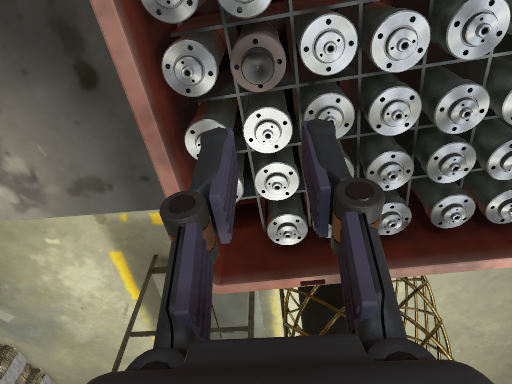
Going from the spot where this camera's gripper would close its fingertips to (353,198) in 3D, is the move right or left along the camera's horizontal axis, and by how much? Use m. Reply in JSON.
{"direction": "right", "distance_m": 0.023}

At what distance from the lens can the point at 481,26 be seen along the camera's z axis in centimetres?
17.6

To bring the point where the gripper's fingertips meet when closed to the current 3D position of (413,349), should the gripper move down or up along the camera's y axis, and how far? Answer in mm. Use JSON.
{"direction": "down", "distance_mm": 41}

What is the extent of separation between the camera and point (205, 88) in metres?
0.203

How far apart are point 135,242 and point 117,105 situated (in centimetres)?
133.3

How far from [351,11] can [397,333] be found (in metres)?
0.209

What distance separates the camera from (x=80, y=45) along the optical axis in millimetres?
280

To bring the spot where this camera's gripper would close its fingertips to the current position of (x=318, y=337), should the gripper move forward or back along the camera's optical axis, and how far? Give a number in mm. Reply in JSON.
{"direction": "back", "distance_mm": 75}

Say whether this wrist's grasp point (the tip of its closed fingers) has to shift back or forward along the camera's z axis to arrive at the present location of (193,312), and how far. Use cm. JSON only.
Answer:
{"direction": "back", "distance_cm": 5.7}

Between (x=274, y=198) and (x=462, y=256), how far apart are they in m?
0.152

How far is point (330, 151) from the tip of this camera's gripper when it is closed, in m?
0.028

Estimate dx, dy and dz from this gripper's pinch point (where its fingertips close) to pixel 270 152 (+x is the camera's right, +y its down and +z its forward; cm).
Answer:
(0.4, -1.7, 9.2)

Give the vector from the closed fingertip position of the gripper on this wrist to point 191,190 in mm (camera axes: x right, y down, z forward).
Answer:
(-27, 9, -24)

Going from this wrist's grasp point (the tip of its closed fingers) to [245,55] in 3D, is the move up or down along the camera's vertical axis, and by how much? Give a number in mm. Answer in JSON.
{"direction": "up", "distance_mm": 66}

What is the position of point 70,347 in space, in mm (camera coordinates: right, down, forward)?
(-1140, 956, 2046)

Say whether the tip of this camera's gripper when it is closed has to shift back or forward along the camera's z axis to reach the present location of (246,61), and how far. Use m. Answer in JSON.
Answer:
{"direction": "forward", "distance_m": 0.049}

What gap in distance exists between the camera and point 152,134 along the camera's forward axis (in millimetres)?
195

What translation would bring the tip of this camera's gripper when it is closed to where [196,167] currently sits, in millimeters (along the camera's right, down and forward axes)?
(-27, 1, -14)

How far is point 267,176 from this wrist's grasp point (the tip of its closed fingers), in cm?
10.4

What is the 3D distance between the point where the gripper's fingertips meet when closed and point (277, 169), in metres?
0.100
